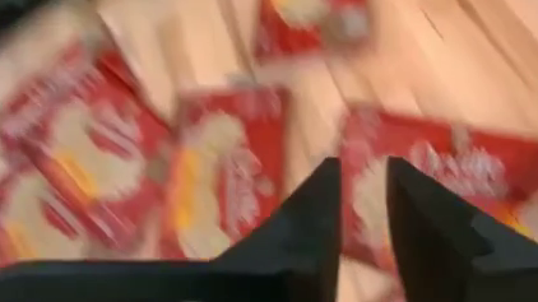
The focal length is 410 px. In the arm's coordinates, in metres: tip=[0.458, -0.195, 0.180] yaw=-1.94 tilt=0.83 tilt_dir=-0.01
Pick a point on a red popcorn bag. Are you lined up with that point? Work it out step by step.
Red popcorn bag: pixel (312, 14)
Going straight down, the gripper lands at: (447, 234)
Offset right in the image ≈ -0.090 m
Offset up in the image ≈ 0.182 m
Image right, in the arm's axes = (cos(yaw), sin(yaw)) = (cos(-1.94), sin(-1.94)) = (-0.361, -0.933)
Image up, in the arm's axes = (-sin(yaw), cos(yaw)) = (0.933, -0.361)
Move = offset right × image right + offset up × image up = -0.090 × (-0.361, -0.933) + 0.182 × (0.933, -0.361) = (0.202, 0.018) m
Target = tip + move = (0.458, -0.195) + (0.202, 0.018) = (0.660, -0.177) m
Distance to move = √(0.202² + 0.018²) = 0.203 m
Lined up (within 0.02 m)? 0.203 ≥ 0.02, so no
